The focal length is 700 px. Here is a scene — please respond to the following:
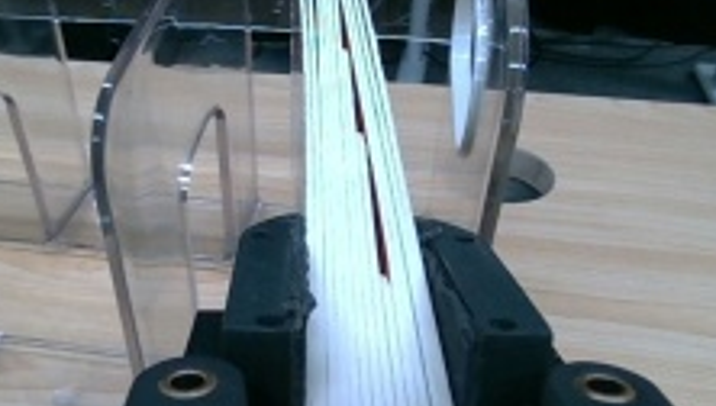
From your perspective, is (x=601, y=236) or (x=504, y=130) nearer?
(x=504, y=130)

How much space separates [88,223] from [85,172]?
0.023 meters

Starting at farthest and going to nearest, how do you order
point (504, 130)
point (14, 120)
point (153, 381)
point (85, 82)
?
1. point (85, 82)
2. point (14, 120)
3. point (504, 130)
4. point (153, 381)

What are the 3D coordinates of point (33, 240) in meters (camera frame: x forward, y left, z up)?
(0.291, 0.140, -0.016)

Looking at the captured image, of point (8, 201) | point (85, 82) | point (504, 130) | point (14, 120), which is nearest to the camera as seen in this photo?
point (504, 130)

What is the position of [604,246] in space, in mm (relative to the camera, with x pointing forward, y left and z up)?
(306, -104, -19)

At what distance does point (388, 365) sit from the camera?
0.278 feet

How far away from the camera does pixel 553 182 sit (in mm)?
343

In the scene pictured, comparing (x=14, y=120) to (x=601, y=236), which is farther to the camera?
(x=601, y=236)

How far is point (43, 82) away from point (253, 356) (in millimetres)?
228

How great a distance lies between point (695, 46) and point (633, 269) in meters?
1.917

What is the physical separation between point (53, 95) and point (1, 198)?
0.072 m

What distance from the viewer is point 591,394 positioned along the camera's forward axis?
0.237ft

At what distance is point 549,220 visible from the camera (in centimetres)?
31.8

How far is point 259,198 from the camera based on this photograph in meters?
0.321

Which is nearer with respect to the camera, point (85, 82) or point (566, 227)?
point (566, 227)

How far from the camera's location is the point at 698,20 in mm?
1946

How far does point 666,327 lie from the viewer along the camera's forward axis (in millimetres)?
269

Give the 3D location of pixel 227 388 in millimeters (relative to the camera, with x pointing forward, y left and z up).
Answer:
(69, 13, -19)

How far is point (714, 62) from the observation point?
1.906 m

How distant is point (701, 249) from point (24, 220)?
0.959ft

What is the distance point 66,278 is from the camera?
27.5 cm

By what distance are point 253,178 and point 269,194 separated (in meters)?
0.025
